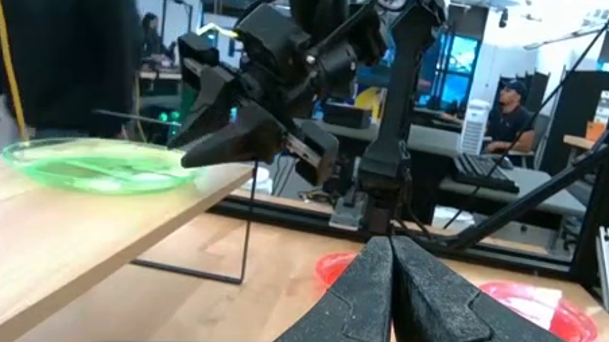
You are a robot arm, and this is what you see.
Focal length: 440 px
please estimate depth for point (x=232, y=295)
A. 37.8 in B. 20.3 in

B

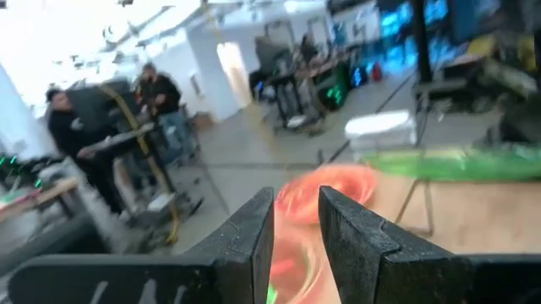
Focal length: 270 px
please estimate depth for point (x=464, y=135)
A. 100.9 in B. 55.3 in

A

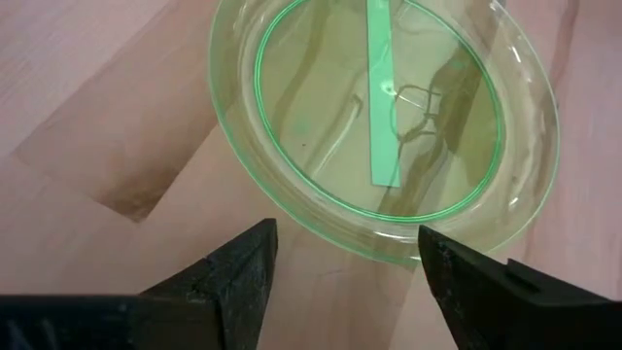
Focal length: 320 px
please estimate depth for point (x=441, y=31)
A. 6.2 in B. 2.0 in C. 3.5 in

A

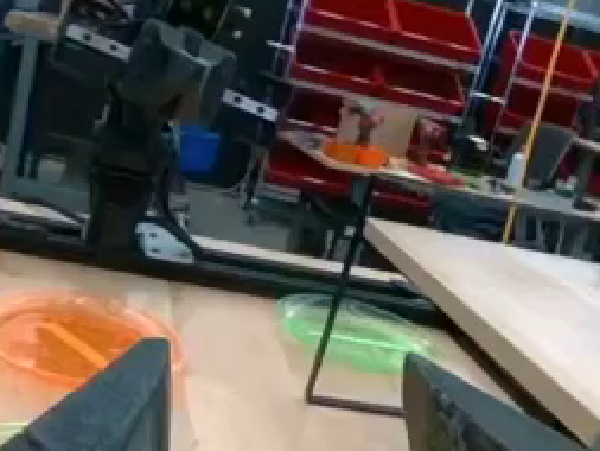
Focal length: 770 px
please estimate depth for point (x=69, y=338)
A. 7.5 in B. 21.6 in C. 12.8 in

B

